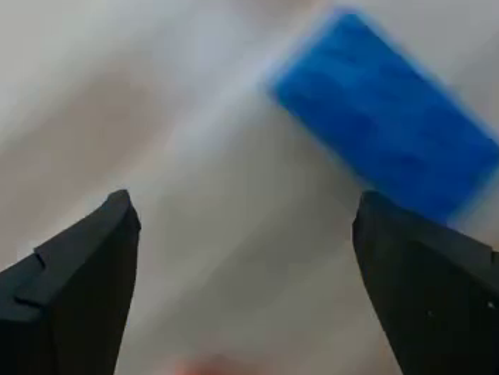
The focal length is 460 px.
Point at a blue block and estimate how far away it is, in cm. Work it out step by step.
Position in the image: (375, 109)
Edge pixels: (307, 48), (473, 196)
Size in pixels = √((473 - 307)² + (196 - 48)²) = 222 px
Real size ≈ 5.9 cm
Depth = focal length × real size / size in pixels = 460 × 5.9 / 222 = 12.2 cm
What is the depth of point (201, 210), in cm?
14.5
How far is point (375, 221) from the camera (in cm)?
9.2
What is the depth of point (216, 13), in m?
0.14
